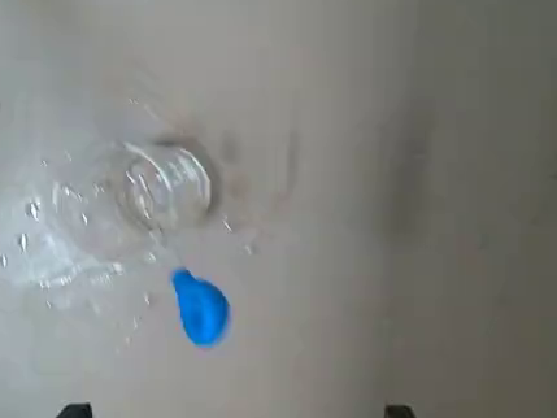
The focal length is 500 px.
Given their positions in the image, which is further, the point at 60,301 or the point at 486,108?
the point at 60,301

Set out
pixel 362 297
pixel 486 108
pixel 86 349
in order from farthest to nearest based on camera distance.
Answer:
pixel 86 349 → pixel 362 297 → pixel 486 108

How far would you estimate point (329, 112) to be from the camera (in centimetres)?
45.2

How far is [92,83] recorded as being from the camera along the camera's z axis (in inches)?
18.44

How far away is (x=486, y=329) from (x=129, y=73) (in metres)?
0.41

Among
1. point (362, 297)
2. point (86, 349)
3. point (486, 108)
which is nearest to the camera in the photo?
point (486, 108)

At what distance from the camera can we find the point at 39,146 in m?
0.48

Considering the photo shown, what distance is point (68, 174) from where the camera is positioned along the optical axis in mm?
481

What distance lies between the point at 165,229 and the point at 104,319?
4.55 inches

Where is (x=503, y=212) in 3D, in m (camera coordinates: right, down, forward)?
(0.200, 0.003, 0.449)

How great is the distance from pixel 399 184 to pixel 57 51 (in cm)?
33.7

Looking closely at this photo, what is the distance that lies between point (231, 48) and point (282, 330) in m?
0.27

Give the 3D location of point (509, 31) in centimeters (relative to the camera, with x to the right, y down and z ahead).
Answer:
(19.4, -14.8, 43.1)

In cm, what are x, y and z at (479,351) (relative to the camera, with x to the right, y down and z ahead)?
(18.9, 13.4, 46.6)

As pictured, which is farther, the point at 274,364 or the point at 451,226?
the point at 274,364

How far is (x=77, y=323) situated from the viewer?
19.68 inches

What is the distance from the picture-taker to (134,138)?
47.1cm

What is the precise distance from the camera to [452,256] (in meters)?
0.46

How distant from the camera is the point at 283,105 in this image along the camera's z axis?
0.46 m

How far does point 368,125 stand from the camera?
1.478 feet

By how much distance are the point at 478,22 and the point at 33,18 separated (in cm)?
39.6

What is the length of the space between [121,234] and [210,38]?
0.20 meters
